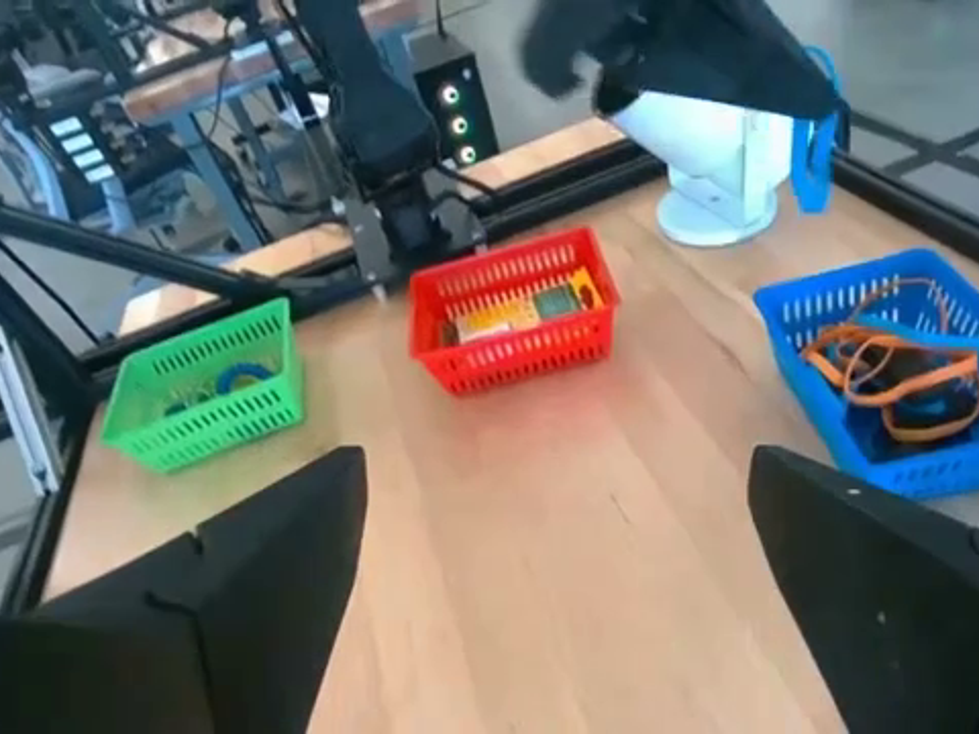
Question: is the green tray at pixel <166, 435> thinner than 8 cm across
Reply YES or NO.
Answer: NO

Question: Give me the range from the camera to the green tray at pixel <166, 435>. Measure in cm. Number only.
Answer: 50.2

